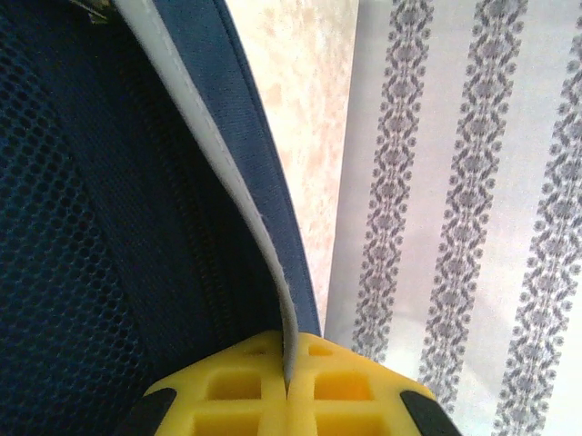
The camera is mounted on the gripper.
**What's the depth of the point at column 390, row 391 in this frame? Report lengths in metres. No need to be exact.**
0.06

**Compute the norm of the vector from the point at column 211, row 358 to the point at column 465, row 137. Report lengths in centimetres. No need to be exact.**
63

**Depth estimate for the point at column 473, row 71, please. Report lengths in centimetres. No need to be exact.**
57

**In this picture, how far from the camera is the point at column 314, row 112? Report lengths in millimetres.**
475

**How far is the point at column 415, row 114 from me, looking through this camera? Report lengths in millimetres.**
622

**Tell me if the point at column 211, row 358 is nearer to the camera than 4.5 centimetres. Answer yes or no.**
no

